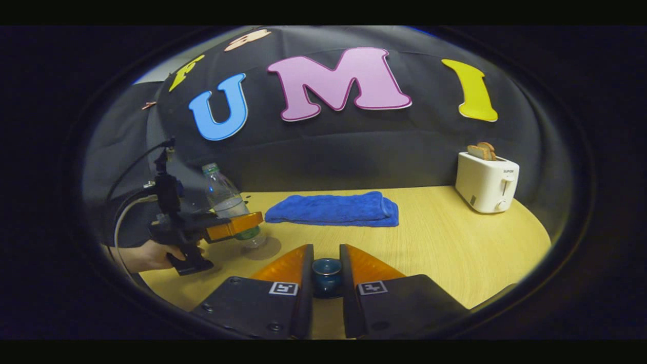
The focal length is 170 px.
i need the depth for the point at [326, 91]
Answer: 42.5 cm from the camera.
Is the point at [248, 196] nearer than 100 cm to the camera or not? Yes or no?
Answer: Yes
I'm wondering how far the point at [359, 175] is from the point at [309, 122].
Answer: They're about 25.8 cm apart.
